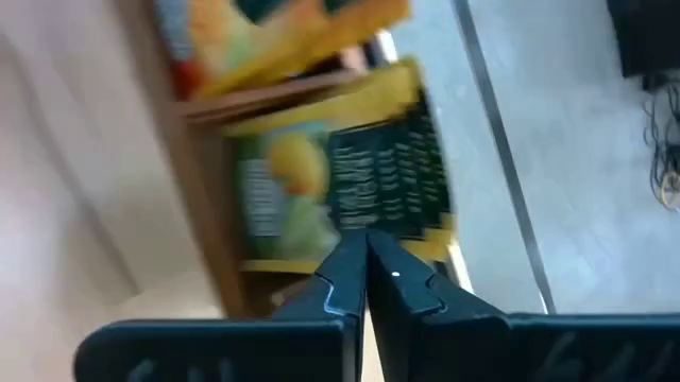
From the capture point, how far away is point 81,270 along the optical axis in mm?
138

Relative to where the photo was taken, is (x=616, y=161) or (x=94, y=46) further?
(x=616, y=161)

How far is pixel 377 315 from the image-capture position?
0.090 metres

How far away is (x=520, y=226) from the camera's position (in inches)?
60.71

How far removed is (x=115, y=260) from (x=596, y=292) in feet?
7.492

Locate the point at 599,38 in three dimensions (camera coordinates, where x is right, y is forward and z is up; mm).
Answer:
(1395, 1831, 812)

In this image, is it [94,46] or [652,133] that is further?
[652,133]

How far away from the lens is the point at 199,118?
118 mm

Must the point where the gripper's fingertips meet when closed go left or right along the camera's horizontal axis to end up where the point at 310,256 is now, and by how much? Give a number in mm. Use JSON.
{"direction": "left", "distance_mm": 21}

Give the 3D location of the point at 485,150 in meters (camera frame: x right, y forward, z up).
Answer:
(0.610, 1.441, 0.168)

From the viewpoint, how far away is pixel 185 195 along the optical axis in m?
0.151

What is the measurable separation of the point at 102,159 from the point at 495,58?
1634 millimetres

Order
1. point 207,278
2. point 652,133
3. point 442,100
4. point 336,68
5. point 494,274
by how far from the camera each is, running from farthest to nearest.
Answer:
point 652,133 → point 494,274 → point 442,100 → point 207,278 → point 336,68

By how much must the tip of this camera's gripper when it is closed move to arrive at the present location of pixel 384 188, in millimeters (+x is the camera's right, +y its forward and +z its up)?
(5, 10, 19)

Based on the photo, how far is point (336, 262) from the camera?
80mm

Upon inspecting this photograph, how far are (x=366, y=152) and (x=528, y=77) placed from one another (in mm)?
1762

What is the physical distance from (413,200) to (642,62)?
2.478 m

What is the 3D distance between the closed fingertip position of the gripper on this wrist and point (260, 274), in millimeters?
56

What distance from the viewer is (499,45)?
148.3cm

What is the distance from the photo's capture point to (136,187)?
0.146 metres

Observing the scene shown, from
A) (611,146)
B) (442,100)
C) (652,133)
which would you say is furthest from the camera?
(652,133)

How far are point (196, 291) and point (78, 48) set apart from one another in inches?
4.39

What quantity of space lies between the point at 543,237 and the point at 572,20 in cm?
109.7

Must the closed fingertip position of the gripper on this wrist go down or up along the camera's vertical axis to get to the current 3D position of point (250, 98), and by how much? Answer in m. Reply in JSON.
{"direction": "up", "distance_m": 0.050}

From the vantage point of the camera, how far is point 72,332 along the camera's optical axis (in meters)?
0.137

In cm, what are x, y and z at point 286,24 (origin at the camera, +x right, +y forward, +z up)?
(-1.5, 9.6, 4.6)

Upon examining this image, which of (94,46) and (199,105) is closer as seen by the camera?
(199,105)
